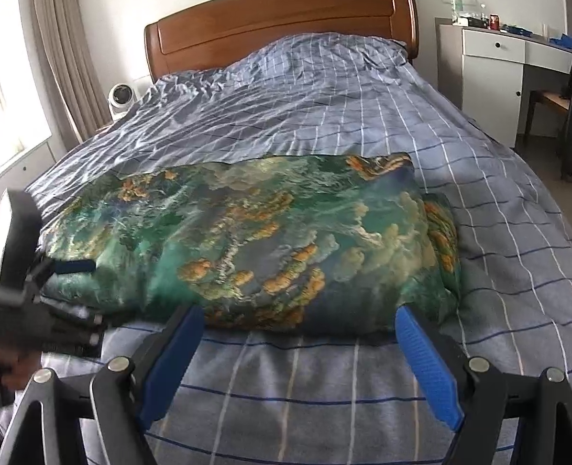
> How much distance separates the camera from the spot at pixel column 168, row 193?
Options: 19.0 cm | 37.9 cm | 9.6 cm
37.9 cm
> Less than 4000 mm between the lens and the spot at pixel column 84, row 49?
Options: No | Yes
Yes
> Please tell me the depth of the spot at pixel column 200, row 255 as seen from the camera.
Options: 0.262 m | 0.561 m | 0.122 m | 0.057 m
0.262 m
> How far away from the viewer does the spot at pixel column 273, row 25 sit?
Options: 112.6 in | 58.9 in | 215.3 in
58.9 in
